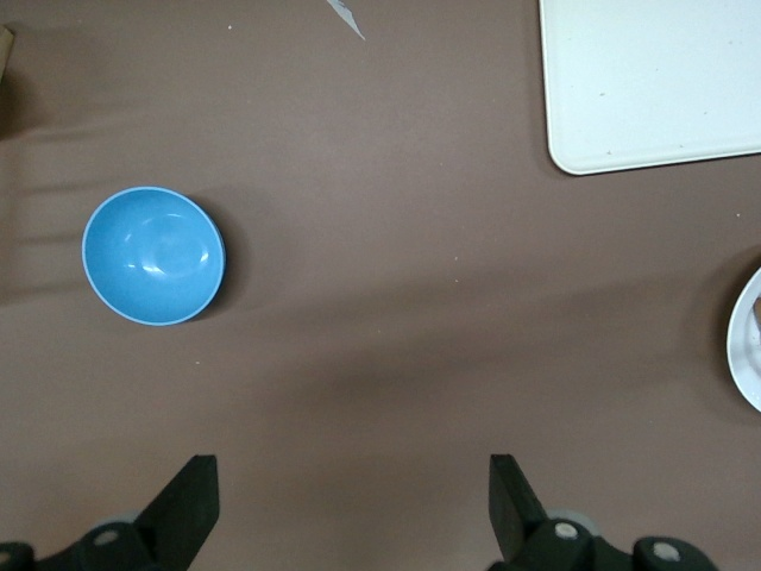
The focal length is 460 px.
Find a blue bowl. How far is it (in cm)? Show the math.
Location: (151, 246)
Endpoints: (153, 187), (153, 324)
Size in the image = 324 − 187 = 137 px
Physical size ≈ 13.4 cm
Distance from the camera = focal length × physical size ÷ size in the image = 460 × 13.4 ÷ 137 = 45.0 cm
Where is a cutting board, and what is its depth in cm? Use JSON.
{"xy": [654, 80], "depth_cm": 47.5}
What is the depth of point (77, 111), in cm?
46.5
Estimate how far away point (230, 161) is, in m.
0.477
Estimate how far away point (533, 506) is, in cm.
11.6
